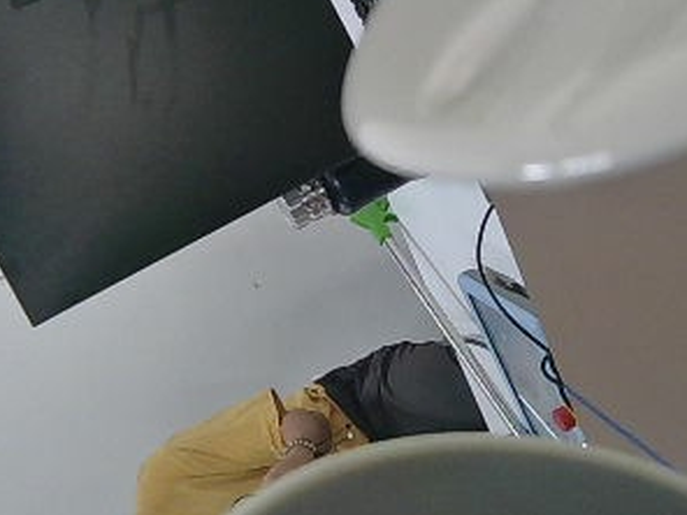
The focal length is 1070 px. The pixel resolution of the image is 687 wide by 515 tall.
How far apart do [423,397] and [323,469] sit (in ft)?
6.05

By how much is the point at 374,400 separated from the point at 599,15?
2.02m

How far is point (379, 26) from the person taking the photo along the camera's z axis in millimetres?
120

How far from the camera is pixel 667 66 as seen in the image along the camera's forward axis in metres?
0.07

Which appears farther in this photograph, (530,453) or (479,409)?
(479,409)

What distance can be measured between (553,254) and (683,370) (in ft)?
0.46

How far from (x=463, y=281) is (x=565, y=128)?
125.4 centimetres

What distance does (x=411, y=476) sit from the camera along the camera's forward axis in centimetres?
15.4

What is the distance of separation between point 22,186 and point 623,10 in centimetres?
75.8

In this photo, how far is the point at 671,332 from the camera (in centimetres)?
66.6

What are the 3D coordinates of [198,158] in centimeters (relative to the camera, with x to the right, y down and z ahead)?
(-11.0, -7.5, 81.8)

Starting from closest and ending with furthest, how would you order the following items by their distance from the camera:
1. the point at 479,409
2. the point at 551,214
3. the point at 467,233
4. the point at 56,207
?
the point at 551,214 < the point at 56,207 < the point at 467,233 < the point at 479,409

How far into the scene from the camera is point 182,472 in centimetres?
219.6

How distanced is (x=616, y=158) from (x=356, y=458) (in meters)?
0.09

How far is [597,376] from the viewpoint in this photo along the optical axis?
0.83 meters

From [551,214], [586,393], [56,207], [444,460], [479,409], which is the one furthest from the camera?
[479,409]

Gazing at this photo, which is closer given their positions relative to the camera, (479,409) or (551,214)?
(551,214)

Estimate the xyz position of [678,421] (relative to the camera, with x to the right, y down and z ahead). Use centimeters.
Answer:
(23.0, 11.3, 72.9)

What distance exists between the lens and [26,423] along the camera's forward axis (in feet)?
9.13

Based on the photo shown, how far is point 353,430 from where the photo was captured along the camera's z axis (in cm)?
215.1

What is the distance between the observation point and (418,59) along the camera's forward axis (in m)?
0.10

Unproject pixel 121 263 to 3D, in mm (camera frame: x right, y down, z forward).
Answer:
(-163, 4, 803)

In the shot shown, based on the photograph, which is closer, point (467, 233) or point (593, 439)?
point (593, 439)
